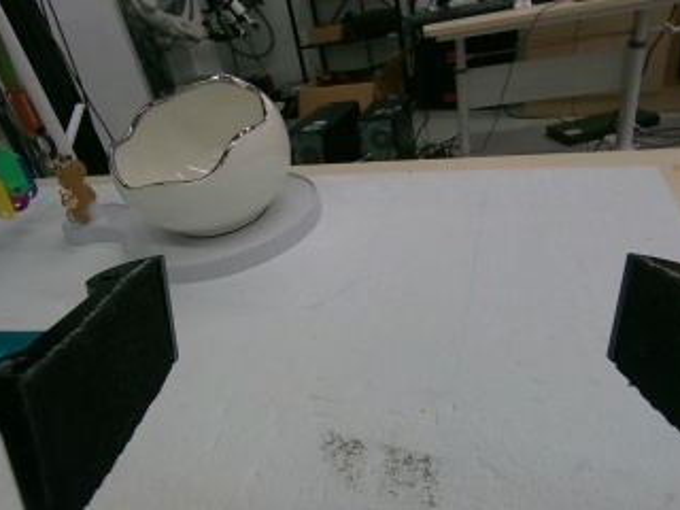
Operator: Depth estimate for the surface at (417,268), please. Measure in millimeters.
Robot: 294 millimeters
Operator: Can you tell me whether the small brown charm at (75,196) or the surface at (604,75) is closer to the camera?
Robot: The small brown charm at (75,196)
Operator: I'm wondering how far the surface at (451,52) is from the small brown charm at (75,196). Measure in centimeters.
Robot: 256.4 centimeters
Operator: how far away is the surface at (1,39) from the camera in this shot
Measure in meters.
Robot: 0.348 meters
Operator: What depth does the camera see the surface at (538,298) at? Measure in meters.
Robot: 0.249 meters
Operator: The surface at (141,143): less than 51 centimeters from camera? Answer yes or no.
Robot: Yes
